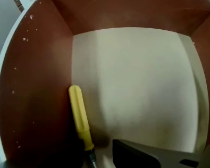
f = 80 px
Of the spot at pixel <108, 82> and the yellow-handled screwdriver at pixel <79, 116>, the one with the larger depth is the spot at pixel <108, 82>.
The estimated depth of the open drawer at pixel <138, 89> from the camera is 4.3 in.
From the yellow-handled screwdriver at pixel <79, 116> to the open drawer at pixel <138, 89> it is 3.5 in.
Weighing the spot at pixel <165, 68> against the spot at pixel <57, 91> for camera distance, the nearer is the spot at pixel <57, 91>.
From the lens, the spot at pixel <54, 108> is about 2.9 in away.
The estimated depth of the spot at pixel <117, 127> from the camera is 3.8 in.
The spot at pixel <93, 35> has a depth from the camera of 5.4 in.
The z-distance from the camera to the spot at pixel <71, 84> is 4.5 in.
